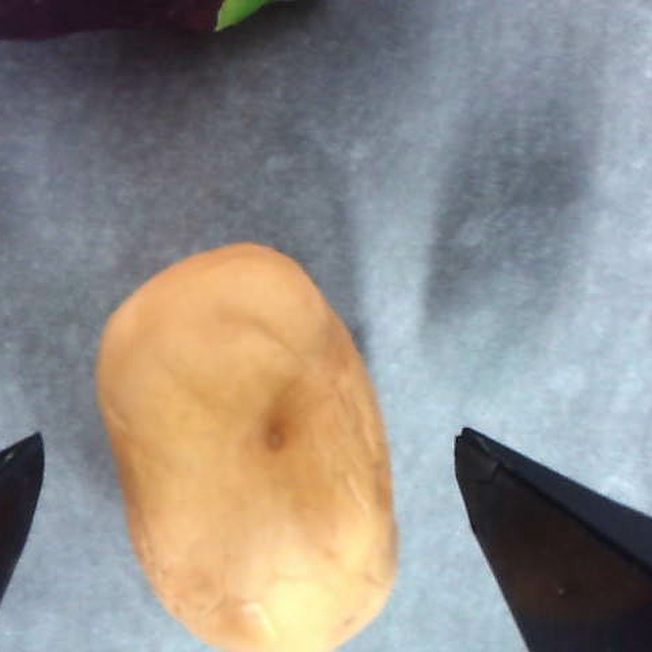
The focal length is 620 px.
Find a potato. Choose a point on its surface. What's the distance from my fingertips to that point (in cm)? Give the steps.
Where the fingertips would meet: pixel (251, 452), depth: about 13.3 cm
Potato: pixel (251, 440), depth: about 11.1 cm
Forward = object depth - fingertip depth = 11.1 - 13.3 = -2.2 cm
Right of the fingertips: about 0.0 cm
Down from the fingertips: about -0.6 cm
Distance = sqrt(forward^2 + right^2 + down^2) = sqrt((-2.2)^2 + 0.0^2 + (-0.6)^2) = 2.3 cm
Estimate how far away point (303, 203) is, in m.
0.160
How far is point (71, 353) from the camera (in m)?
0.159
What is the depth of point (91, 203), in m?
0.153
